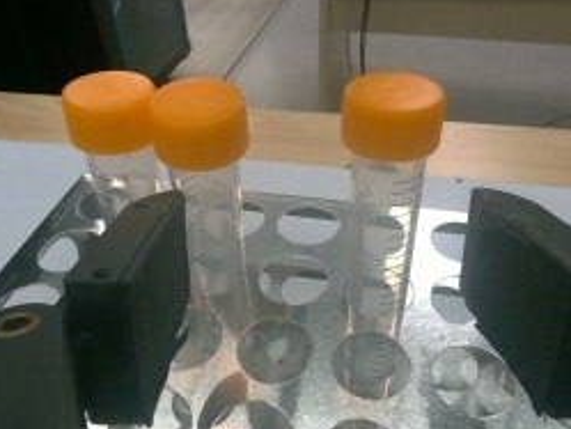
Looking at this photo, what's the depth of the spot at pixel (386, 322)?
a. 126 mm b. 65 mm
Answer: a
depth check: the spot at pixel (517, 278) beyond the metal rack at (425, 416)?
a. No b. Yes
Answer: a
So how much further back is the spot at pixel (267, 79) than the spot at pixel (560, 404), then?
a. 1909 mm b. 3139 mm
Answer: a
Checking: how far is the spot at pixel (74, 37) from the metal rack at (425, 416)?
a. 1467 mm b. 2448 mm
Answer: a
If you measured straight from the spot at pixel (267, 79) to the spot at pixel (14, 72) with a ruler, what would you get?
a. 436 mm b. 200 mm c. 951 mm d. 91 mm
Answer: c
Is the camera more than 2000 mm away from the spot at pixel (74, 37)?
a. No b. Yes
Answer: a
I'm trying to figure out if the spot at pixel (14, 72) or the spot at pixel (262, 299) is closer to the camera. Which?
a. the spot at pixel (14, 72) b. the spot at pixel (262, 299)
Answer: b
